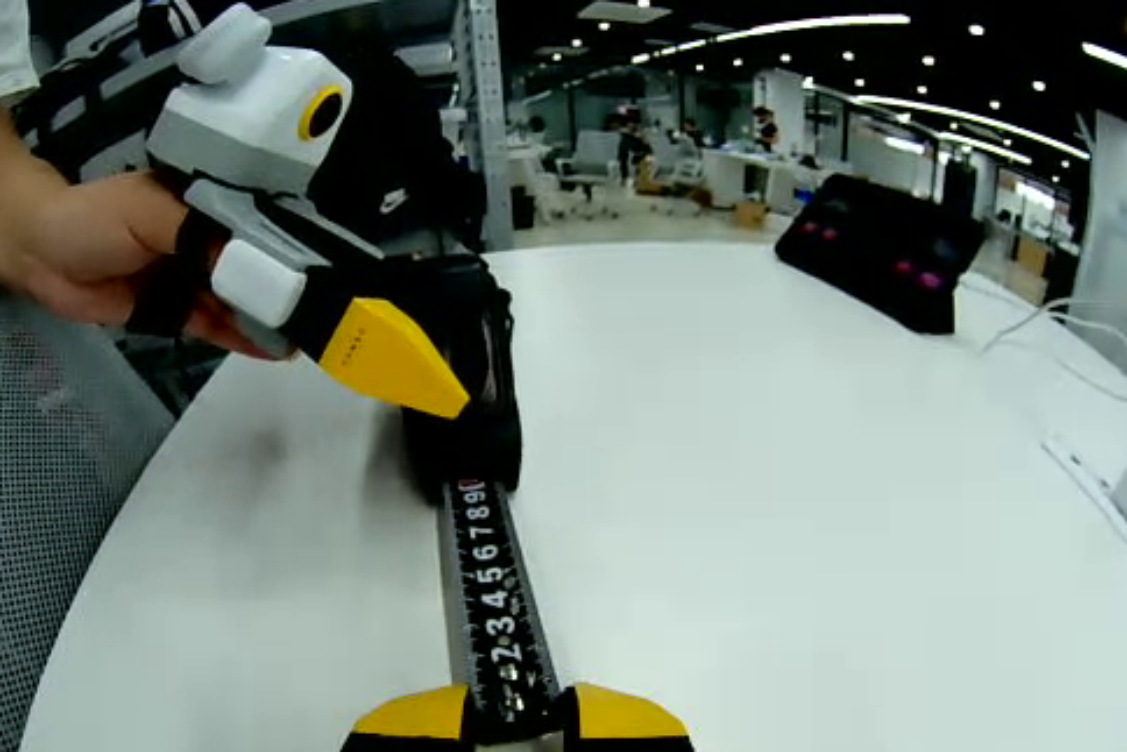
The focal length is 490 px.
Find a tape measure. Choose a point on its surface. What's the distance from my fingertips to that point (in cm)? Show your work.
Where the fingertips would meet: at (534, 665), depth ≈ 12.5 cm
Tape measure: at (501, 653), depth ≈ 11.8 cm
Forward = object depth - fingertip depth = 11.8 - 12.5 = -0.7 cm
Right of the fingertips ≈ -0.9 cm
Down from the fingertips ≈ -0.8 cm
Total distance = √(forward² + right² + down²) = √((-0.7)² + (-0.9)² + (-0.8)²) = 1.4 cm
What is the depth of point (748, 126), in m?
4.238
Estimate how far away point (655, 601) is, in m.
0.160
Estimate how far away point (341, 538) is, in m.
0.193
